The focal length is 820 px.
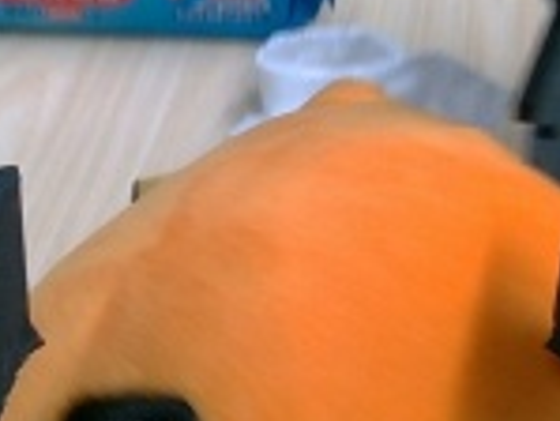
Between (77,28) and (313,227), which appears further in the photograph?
(77,28)

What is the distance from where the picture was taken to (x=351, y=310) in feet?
0.372

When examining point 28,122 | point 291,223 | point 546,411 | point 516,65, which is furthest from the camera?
point 516,65

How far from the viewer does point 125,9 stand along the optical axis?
30.0 centimetres

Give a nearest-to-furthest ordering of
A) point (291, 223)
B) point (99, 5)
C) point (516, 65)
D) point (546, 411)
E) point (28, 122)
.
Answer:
point (546, 411) < point (291, 223) < point (28, 122) < point (99, 5) < point (516, 65)

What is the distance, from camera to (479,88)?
275mm

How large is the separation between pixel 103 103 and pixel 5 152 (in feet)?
0.139

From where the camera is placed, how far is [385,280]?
11.6 centimetres

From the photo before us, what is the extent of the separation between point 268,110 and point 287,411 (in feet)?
0.599

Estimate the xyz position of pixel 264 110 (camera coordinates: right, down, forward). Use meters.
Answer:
(-0.006, -0.035, 0.281)

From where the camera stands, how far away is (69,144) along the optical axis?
265mm

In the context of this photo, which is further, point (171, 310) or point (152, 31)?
point (152, 31)

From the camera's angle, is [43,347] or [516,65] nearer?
[43,347]

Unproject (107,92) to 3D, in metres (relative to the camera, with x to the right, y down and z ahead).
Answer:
(-0.063, -0.043, 0.288)

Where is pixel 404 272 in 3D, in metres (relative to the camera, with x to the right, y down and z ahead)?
(0.017, 0.008, 0.116)

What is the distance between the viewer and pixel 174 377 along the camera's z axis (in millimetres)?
110

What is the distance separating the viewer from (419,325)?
0.111 metres

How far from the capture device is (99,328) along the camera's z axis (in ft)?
0.355

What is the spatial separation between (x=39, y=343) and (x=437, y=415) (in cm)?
5.4

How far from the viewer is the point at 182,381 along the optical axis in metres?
0.110

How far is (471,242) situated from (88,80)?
8.50 inches

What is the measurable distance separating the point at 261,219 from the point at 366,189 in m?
0.017

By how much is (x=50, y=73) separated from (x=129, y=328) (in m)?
0.196
